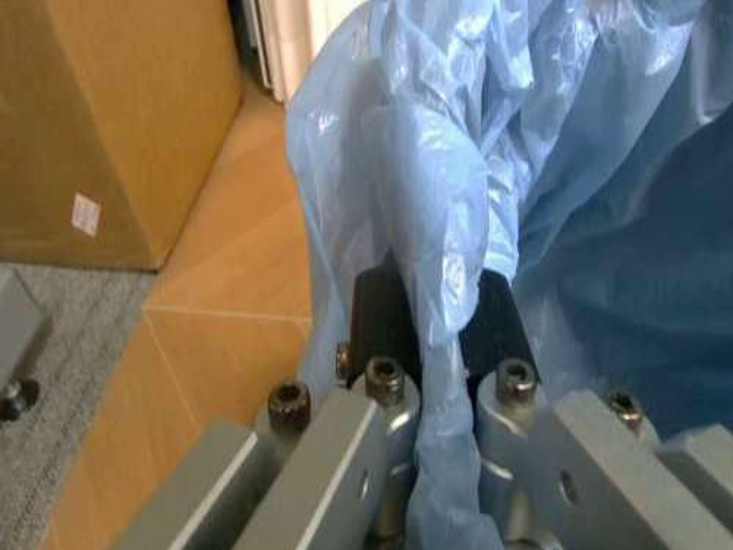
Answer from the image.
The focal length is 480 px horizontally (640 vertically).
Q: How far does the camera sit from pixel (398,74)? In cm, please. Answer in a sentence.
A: Pixel (398,74) has a depth from the camera of 10.7 centimeters.
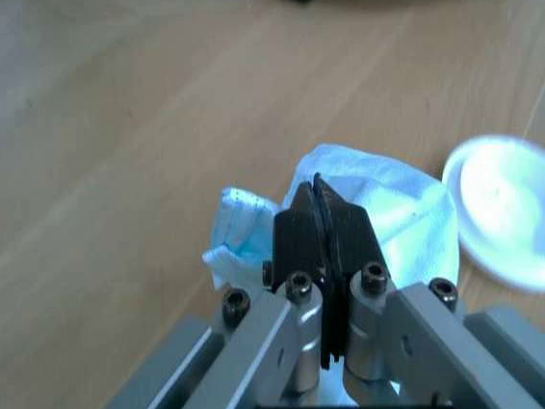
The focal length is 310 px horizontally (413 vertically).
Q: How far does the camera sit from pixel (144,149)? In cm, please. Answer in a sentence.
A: Pixel (144,149) has a depth from the camera of 30.3 centimeters.
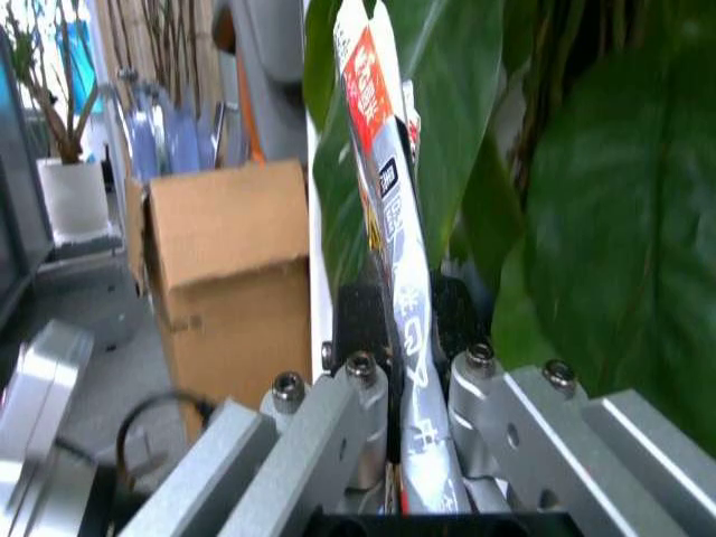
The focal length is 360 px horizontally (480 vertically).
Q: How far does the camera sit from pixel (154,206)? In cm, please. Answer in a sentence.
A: Pixel (154,206) has a depth from the camera of 73.2 centimeters.
